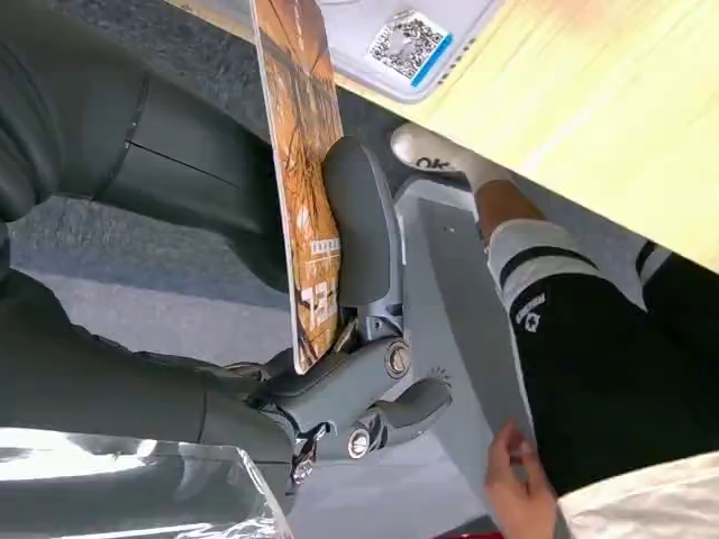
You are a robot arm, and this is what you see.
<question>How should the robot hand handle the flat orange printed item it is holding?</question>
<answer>Grip it firmly by its flat faces without bending it, and keep it clear of the table edge.</answer>
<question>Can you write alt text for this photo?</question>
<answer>A dark robotic hand holds an orange printed board beside a light wooden table, with a person in black shorts nearby.</answer>
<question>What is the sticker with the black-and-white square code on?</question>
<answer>A pale plastic container</answer>
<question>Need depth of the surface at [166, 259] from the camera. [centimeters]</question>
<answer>136 centimetres.</answer>
